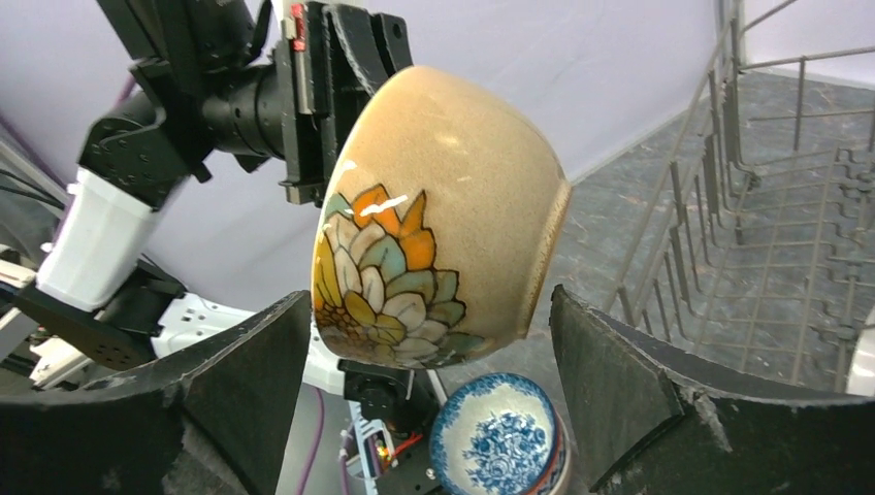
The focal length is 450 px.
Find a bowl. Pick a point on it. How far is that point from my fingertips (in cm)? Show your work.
Where the fingertips would meet: at (430, 299), depth: about 15.0 cm
Bowl: at (448, 193), depth: about 12.0 cm
Forward = object depth - fingertip depth = 12.0 - 15.0 = -3.0 cm
Right of the fingertips: about 0.5 cm
Down from the fingertips: about -3.2 cm
Straight-line distance = sqrt(forward^2 + right^2 + down^2) = sqrt((-3.0)^2 + 0.5^2 + (-3.2)^2) = 4.4 cm
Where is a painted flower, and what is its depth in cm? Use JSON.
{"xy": [387, 306], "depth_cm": 12.5}
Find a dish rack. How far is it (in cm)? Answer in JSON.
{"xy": [745, 277], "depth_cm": 49.0}
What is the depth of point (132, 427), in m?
0.061
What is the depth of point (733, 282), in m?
0.493
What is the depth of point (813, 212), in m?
0.508
